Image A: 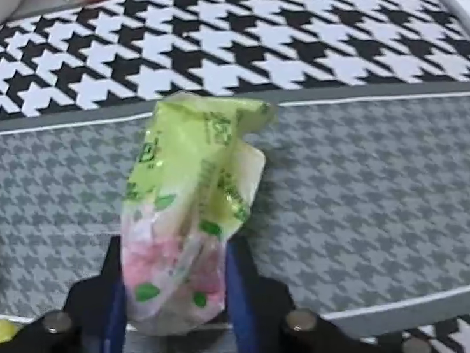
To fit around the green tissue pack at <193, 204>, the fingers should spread 3.6 centimeters.
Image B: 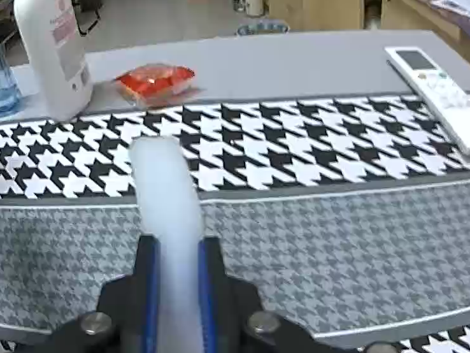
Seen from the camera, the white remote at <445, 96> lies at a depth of 29.5 centimeters.
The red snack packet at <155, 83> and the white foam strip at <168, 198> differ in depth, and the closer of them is the white foam strip.
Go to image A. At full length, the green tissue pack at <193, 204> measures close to 7.6 centimeters.
